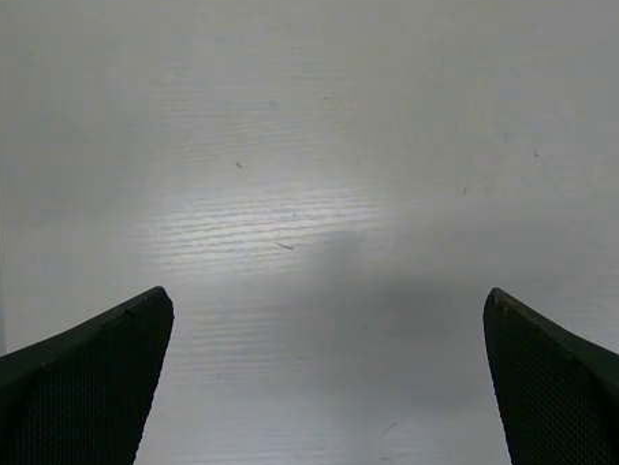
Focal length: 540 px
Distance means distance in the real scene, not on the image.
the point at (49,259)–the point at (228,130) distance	13.4 centimeters
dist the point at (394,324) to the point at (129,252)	16.7 centimeters
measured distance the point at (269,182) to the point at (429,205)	9.9 centimeters
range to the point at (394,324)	32.6 centimeters
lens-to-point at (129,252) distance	33.4 centimeters
